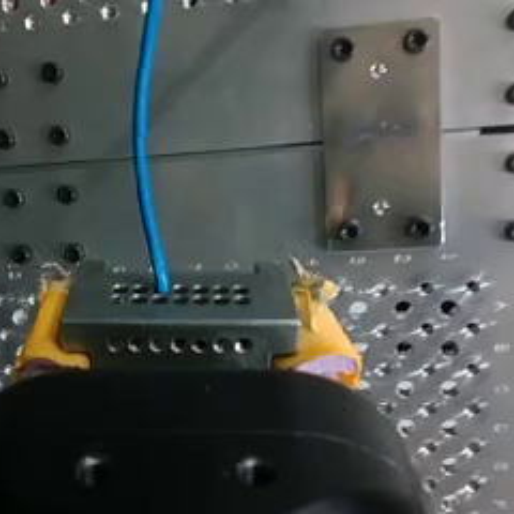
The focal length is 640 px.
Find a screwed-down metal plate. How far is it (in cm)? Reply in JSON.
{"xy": [380, 65], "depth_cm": 28.4}
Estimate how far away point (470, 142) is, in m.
0.286
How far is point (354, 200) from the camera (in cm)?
29.8
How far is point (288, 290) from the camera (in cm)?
12.2
